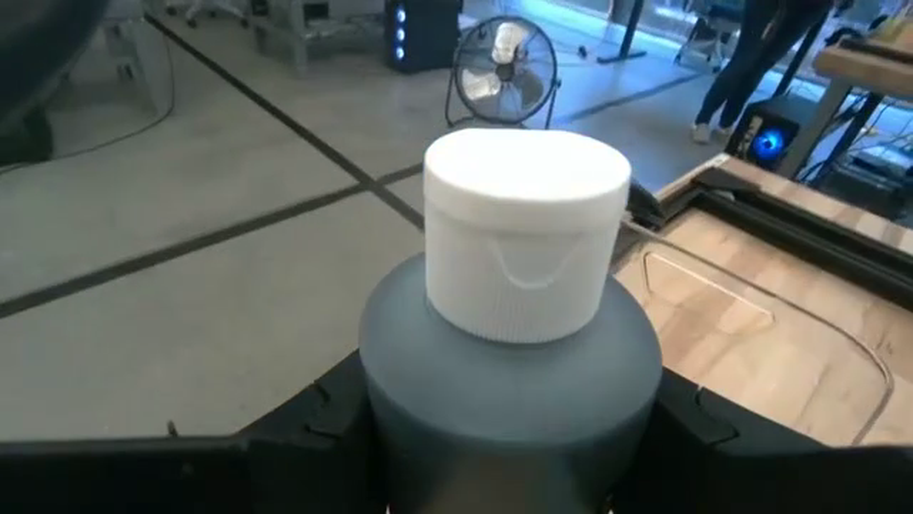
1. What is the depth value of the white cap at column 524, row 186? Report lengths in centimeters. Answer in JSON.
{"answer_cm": 6.0}
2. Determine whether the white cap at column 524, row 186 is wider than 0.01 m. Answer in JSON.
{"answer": true}
